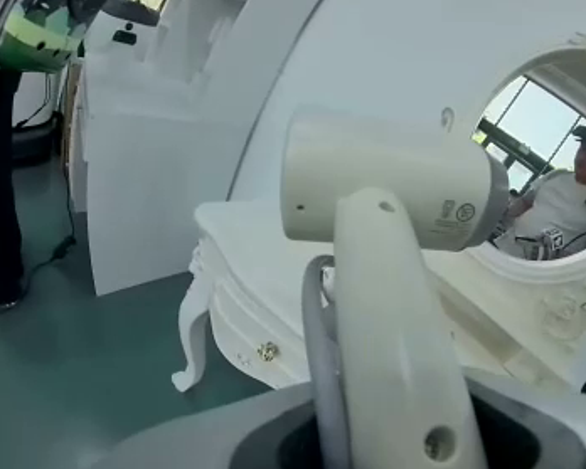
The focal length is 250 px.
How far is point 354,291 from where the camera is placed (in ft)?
0.307

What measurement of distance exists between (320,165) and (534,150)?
67.3 cm

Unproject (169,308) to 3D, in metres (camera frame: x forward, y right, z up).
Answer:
(1.190, -0.584, -0.325)

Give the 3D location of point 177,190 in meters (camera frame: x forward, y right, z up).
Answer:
(1.124, -0.493, 0.184)

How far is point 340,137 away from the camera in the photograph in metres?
0.122

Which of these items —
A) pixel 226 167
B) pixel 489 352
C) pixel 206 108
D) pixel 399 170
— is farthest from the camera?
pixel 226 167

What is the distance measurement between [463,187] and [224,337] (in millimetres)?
523

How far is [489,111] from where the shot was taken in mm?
483

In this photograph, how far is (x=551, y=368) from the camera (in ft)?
0.976

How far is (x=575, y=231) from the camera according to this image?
0.350 m

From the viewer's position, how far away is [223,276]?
47.9cm

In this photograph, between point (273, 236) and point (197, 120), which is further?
point (197, 120)

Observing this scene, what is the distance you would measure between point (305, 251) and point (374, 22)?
79.4 centimetres

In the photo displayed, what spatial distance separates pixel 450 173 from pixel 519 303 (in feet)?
1.952

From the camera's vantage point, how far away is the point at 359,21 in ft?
2.421

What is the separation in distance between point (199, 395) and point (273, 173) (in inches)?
36.11

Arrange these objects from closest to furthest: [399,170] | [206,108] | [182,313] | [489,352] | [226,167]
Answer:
[399,170]
[489,352]
[182,313]
[206,108]
[226,167]

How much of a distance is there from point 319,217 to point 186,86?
0.990 metres

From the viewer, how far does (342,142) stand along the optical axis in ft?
0.398

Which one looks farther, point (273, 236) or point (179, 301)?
point (179, 301)

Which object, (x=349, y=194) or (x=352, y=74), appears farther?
(x=352, y=74)

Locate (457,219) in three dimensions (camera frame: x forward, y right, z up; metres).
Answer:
(0.112, 0.083, 0.009)

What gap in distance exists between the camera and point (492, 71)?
44.8 centimetres
